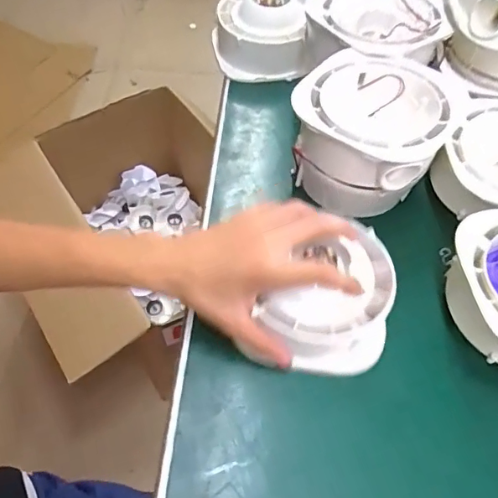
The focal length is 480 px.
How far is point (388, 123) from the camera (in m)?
0.43
